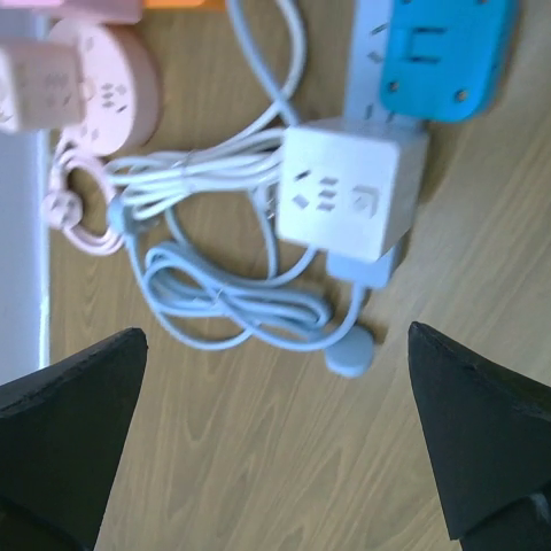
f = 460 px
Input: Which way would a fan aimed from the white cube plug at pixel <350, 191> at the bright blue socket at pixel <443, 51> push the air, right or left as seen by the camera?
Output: right
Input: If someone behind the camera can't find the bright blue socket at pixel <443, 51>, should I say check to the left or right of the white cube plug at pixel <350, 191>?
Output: right
